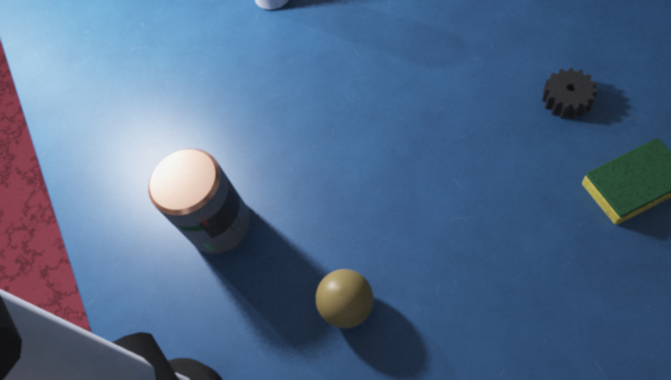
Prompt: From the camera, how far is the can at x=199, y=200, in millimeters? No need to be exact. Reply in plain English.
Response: Its depth is about 535 millimetres.

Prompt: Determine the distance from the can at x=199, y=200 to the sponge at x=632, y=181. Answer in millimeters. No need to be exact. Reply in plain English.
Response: Close to 429 millimetres.

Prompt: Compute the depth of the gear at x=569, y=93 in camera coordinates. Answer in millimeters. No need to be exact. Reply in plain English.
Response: Depth: 629 millimetres.

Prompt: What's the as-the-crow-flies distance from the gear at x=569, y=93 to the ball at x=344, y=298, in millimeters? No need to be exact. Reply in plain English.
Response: 342 millimetres or so.

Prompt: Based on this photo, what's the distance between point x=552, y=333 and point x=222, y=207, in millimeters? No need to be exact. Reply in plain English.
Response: About 341 millimetres apart.

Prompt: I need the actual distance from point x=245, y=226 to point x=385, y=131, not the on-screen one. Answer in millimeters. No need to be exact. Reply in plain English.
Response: Estimated: 198 millimetres.

